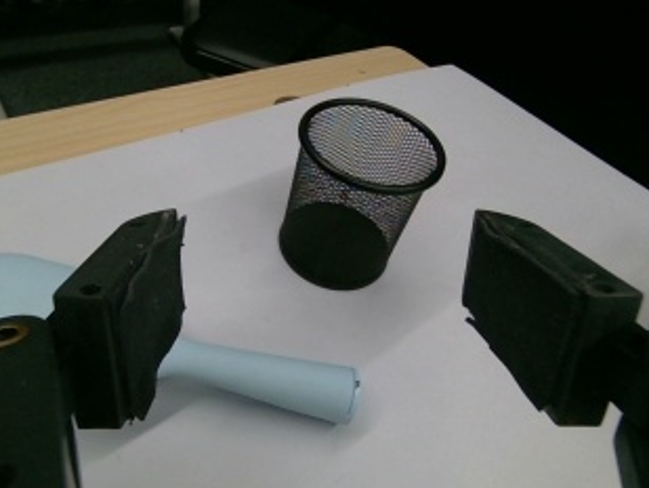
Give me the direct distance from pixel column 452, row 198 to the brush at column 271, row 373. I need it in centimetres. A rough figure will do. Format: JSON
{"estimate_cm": 26}

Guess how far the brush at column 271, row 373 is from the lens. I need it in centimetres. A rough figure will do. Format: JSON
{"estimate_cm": 24}

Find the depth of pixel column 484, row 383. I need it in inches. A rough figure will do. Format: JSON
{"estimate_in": 12}

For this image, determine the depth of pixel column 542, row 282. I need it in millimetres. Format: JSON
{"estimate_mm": 81}

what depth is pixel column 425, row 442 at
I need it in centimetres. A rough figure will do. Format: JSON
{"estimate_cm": 26}

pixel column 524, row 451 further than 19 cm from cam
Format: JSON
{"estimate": true}

